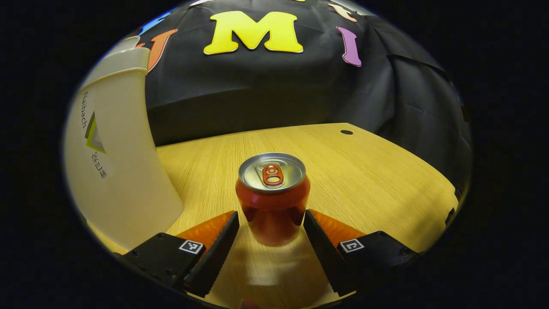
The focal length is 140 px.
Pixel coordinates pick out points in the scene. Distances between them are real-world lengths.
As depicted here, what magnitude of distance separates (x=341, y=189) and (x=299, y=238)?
0.412 feet

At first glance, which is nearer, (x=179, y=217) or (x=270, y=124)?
(x=179, y=217)

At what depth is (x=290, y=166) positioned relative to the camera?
11.7 cm

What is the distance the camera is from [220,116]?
0.452m

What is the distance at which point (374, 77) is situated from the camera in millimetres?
468

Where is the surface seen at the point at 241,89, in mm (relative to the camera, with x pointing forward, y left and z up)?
(411, 113, 274)

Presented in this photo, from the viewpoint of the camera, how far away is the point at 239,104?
44.6 centimetres

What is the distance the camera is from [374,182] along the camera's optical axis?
0.724 feet

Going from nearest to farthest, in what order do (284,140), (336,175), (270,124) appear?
(336,175), (284,140), (270,124)

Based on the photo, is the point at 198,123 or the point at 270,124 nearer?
the point at 198,123

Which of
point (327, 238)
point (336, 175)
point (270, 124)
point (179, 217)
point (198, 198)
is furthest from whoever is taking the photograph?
point (270, 124)

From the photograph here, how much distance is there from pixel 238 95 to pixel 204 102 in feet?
0.405

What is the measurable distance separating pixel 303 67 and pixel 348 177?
46.9cm

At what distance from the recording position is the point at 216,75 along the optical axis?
354 millimetres

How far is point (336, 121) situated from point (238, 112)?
0.462 m

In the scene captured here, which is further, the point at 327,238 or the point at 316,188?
the point at 316,188

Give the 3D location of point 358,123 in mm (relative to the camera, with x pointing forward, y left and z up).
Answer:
(633, -466, 218)

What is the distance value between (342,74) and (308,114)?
29.3cm

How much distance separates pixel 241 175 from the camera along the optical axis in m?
0.107

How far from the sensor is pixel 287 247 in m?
0.132

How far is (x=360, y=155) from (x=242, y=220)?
1.102 ft

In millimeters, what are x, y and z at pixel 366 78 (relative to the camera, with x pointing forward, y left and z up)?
(482, -492, 481)

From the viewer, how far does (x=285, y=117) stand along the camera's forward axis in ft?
1.753
